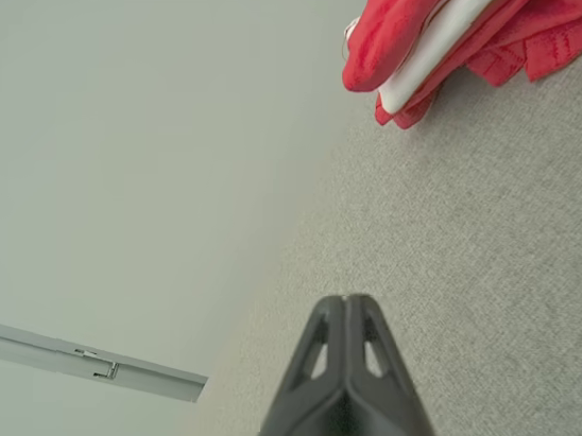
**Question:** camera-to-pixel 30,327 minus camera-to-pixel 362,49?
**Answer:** by 614mm

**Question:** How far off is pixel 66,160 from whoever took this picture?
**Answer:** I'd say 721mm.

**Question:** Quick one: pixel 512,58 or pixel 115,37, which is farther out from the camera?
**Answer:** My answer is pixel 115,37.

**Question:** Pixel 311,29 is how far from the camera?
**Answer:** It's about 681mm away.

